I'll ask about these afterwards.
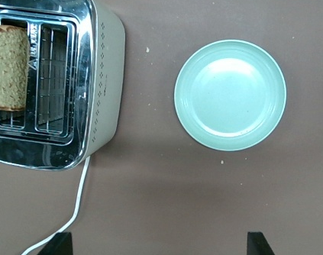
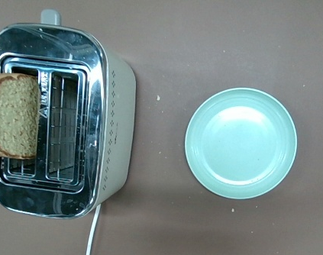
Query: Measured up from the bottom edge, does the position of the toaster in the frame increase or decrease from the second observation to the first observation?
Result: increase
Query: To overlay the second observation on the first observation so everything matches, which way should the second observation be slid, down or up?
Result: up
